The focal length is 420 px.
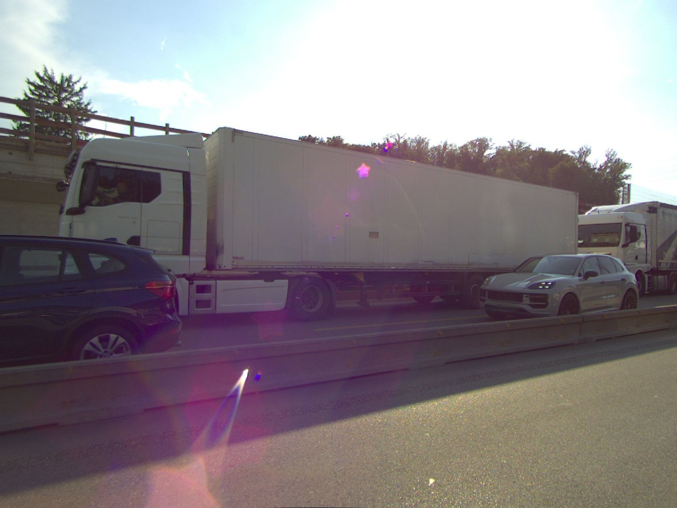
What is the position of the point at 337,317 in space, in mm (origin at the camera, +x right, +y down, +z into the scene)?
(-34, 1452, 9872)

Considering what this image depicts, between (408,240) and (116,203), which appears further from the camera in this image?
(408,240)

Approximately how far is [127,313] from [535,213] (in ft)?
44.8

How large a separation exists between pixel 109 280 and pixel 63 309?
54 cm

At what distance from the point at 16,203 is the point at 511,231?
51.8 feet

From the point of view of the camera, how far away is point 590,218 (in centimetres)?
1853

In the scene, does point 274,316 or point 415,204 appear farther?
point 415,204

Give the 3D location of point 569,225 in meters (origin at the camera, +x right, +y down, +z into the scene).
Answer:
(8.50, -1.02, 15.84)

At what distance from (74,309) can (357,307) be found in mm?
8337

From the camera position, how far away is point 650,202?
752 inches

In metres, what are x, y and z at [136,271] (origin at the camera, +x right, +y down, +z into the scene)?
(-2.36, 0.20, 4.75)

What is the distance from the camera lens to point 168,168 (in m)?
7.96

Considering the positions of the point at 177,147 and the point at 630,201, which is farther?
the point at 630,201

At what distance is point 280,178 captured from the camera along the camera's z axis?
916 centimetres

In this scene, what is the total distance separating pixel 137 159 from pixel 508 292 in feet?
28.0

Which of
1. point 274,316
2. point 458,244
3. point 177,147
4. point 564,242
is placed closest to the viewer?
point 177,147

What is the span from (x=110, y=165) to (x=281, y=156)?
3442 millimetres

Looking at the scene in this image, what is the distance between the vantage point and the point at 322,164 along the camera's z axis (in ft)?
32.1

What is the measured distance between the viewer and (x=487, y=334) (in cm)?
668

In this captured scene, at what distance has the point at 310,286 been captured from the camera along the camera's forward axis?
32.3ft

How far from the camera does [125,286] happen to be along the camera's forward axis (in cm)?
459

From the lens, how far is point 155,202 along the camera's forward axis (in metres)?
7.80

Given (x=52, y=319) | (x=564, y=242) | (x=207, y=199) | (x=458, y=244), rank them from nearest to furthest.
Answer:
(x=52, y=319) → (x=207, y=199) → (x=458, y=244) → (x=564, y=242)
